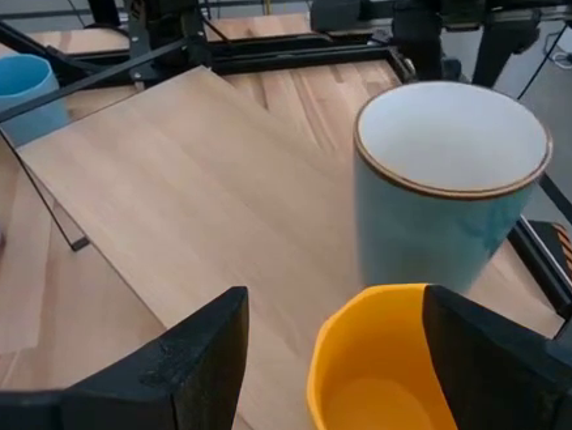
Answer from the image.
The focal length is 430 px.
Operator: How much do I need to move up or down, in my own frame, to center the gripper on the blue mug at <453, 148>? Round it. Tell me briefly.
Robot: Move 2 centimetres up.
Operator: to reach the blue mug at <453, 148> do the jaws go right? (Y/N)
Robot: Y
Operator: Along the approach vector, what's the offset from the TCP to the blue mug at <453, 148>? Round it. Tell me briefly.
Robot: Close to 12 centimetres.
